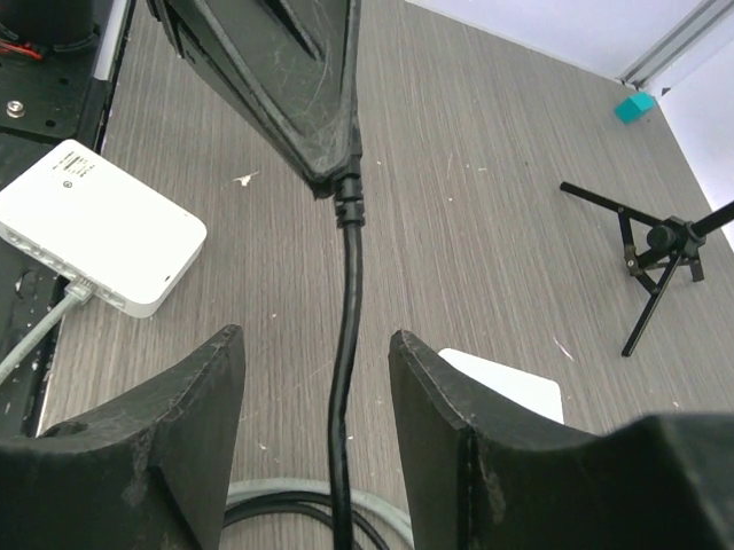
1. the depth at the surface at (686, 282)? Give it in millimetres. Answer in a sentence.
Looking through the camera, the surface at (686, 282) is about 557 mm away.
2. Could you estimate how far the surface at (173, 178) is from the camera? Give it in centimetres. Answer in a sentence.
The surface at (173, 178) lies at roughly 33.6 cm from the camera.
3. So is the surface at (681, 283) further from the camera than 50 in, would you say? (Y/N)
N
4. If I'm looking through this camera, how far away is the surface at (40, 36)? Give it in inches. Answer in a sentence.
The estimated depth of the surface at (40, 36) from the camera is 12.3 in.
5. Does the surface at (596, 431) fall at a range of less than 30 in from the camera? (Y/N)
Y
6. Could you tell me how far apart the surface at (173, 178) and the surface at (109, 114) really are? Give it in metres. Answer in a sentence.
The distance of the surface at (173, 178) from the surface at (109, 114) is about 0.068 m.
